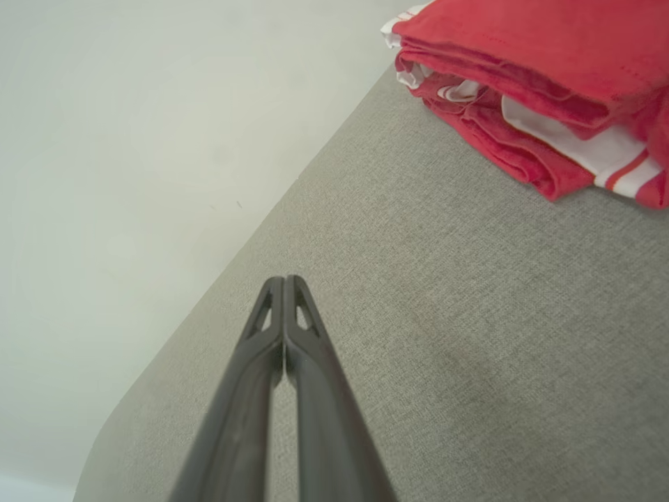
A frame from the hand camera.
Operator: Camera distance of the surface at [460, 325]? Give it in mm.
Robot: Close to 183 millimeters.
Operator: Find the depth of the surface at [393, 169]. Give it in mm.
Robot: It's roughly 315 millimeters from the lens.
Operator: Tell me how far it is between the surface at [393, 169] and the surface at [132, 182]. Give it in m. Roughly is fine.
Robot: Roughly 0.46 meters.
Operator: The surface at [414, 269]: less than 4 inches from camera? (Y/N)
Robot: N
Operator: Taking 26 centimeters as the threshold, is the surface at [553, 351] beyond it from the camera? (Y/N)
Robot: N
